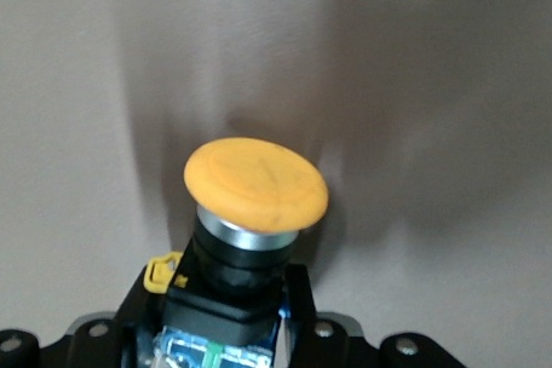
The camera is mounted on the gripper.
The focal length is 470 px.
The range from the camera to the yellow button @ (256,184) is 0.12 metres.
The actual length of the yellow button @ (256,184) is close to 0.04 metres.
